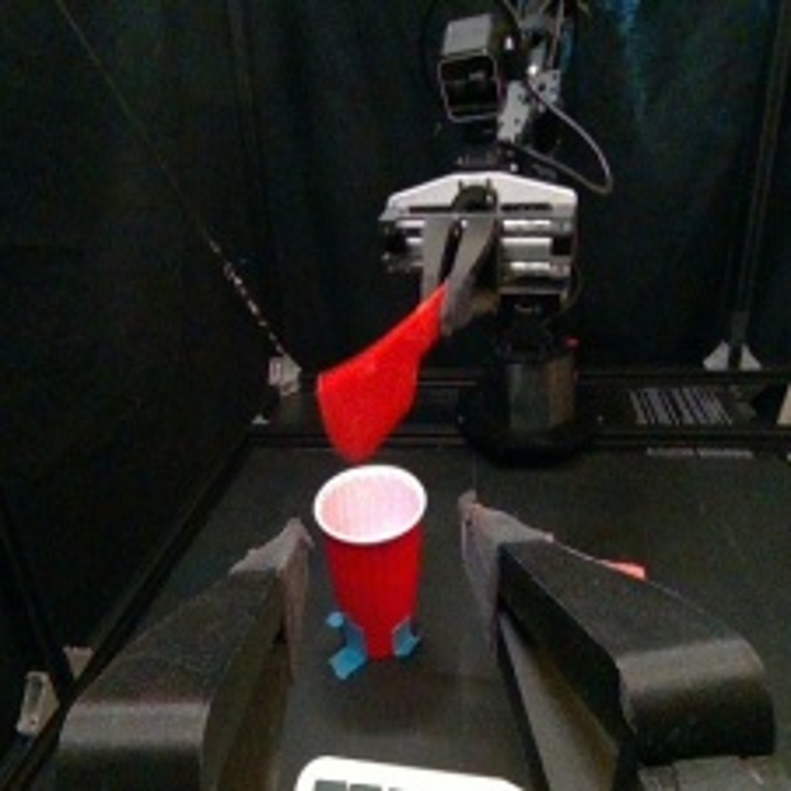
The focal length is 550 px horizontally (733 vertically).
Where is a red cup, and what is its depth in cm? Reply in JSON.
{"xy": [369, 519], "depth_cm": 53.7}
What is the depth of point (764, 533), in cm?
57.3
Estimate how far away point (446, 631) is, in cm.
51.6
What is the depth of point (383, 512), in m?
0.54
